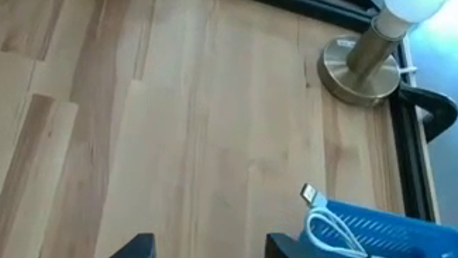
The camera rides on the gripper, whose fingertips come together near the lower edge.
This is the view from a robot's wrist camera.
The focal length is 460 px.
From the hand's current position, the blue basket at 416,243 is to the right.
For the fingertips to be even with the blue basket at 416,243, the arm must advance 0.295m.
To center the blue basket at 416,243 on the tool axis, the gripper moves 0.225m to the right and 0.164m down.
